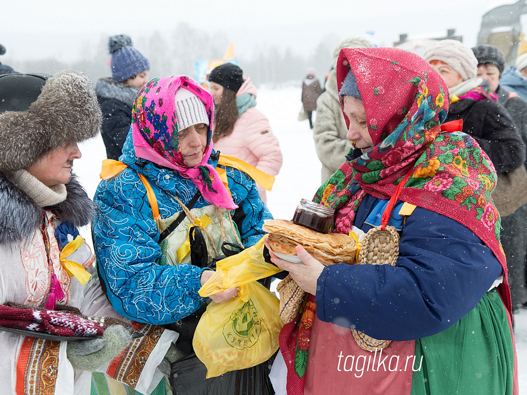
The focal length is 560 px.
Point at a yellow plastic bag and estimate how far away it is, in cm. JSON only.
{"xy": [238, 316], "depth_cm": 157.5}
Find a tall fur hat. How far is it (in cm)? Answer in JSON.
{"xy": [35, 125], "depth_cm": 137.3}
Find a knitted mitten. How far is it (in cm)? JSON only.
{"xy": [46, 322], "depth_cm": 135.7}
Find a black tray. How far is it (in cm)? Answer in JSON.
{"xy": [35, 333], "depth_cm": 133.5}
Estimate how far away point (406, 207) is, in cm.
134.2
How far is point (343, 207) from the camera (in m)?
1.57
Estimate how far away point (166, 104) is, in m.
1.68
